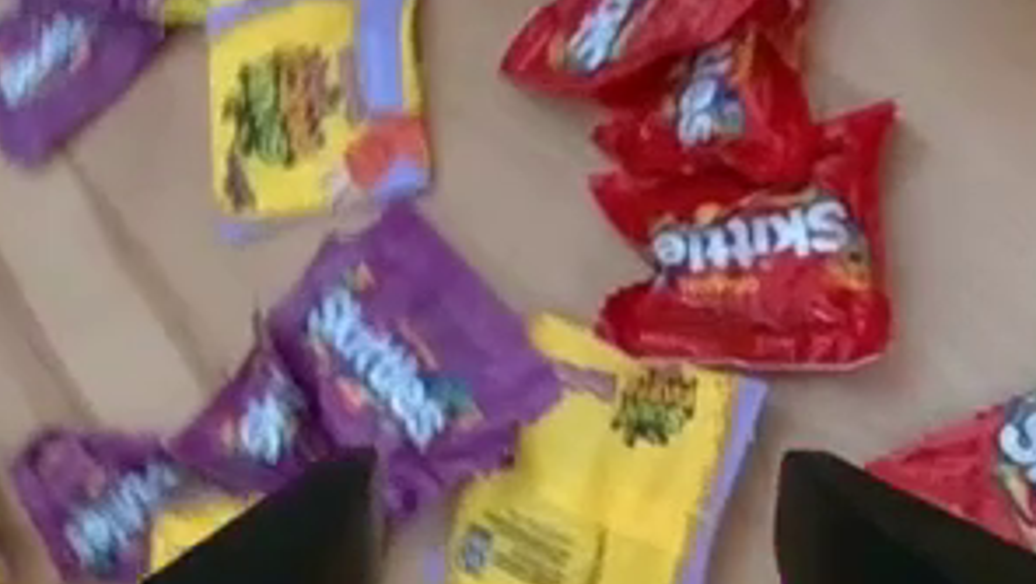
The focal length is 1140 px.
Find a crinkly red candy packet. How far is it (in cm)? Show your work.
Location: (764, 295)
Edges: (624, 236), (880, 236)
Size in the image = 880 − 624 = 256 px
True size ≈ 6.2 cm
Depth = focal length × true size ÷ size in the image = 1140 × 6.2 ÷ 256 = 27.6 cm
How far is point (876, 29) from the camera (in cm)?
29.6
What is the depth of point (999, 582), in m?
0.076
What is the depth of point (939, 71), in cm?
28.6
